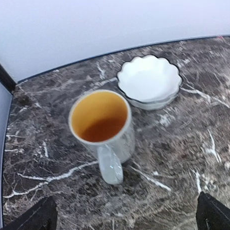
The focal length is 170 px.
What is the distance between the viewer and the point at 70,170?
325mm

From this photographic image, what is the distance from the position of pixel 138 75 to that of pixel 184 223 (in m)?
0.329

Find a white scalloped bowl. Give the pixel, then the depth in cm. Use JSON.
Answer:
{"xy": [149, 83], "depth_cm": 38.9}

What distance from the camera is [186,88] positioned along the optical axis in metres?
0.377

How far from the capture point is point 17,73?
0.506 meters

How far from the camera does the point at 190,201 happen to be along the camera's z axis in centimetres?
25.6

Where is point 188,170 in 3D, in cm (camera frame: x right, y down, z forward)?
(13.4, 10.3, 28.5)

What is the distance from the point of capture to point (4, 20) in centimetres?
34.8

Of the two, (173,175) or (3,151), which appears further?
(3,151)

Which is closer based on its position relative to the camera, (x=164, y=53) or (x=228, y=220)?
(x=228, y=220)

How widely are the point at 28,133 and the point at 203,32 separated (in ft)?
1.987

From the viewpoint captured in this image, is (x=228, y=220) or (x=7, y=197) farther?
(x=7, y=197)

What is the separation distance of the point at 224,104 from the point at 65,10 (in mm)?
449

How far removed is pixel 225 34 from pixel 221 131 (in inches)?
16.10

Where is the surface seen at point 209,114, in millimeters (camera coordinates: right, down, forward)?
(203, -2, 333)

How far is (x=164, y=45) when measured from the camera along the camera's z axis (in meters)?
0.468

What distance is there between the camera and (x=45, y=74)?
1.604ft

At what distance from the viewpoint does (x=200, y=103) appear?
351 mm
